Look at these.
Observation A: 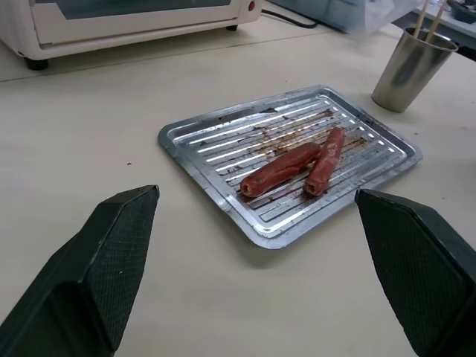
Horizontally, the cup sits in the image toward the right.
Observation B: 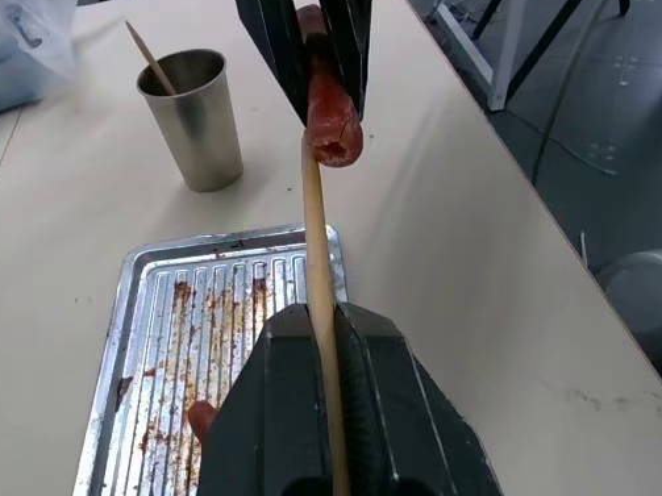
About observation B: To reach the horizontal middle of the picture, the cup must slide right.
